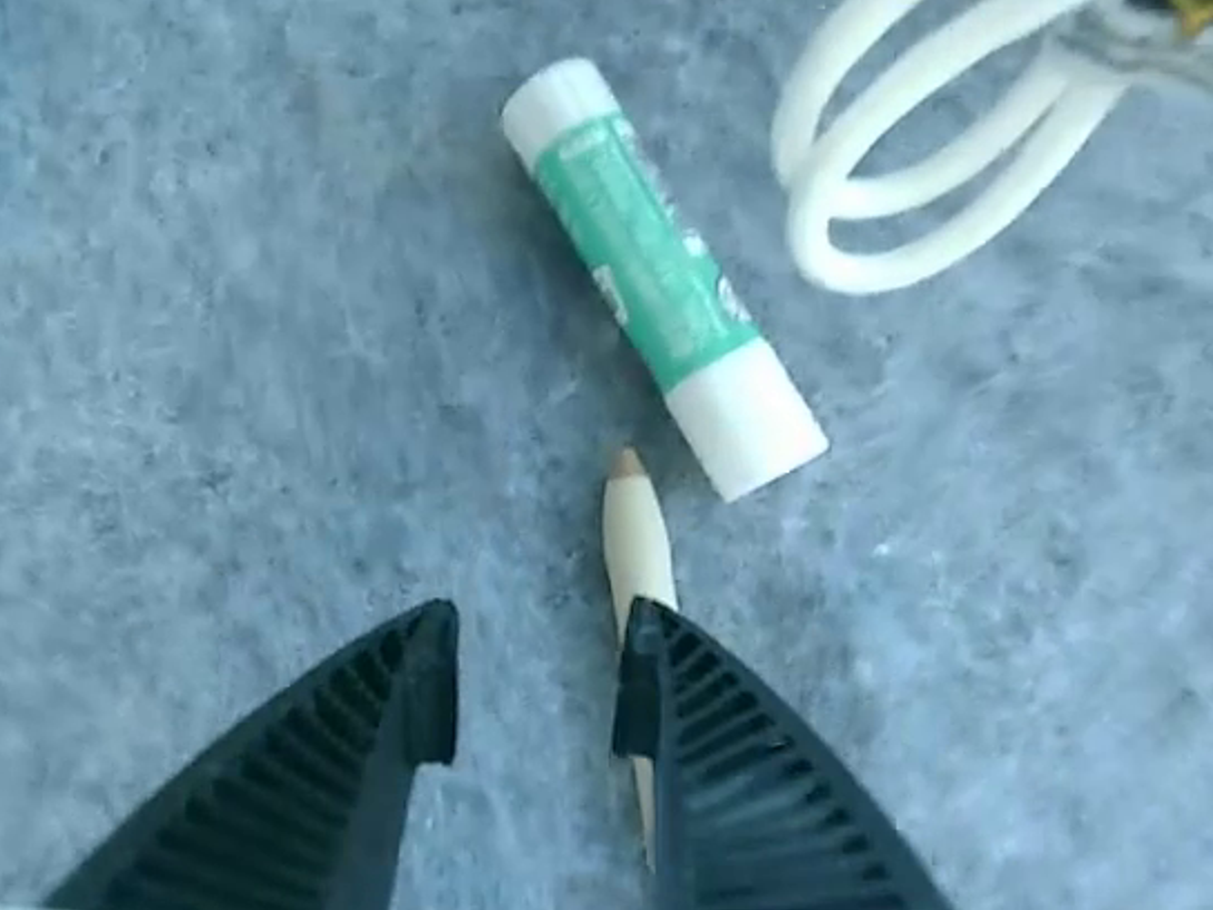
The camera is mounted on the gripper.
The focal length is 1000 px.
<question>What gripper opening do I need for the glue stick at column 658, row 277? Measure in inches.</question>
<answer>0.7 inches</answer>
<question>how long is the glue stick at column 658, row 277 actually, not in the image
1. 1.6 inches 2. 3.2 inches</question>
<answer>2</answer>
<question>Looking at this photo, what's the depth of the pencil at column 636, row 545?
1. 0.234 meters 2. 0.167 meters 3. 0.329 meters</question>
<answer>2</answer>
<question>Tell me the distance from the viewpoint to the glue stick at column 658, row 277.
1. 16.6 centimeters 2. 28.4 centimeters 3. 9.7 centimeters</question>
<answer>1</answer>
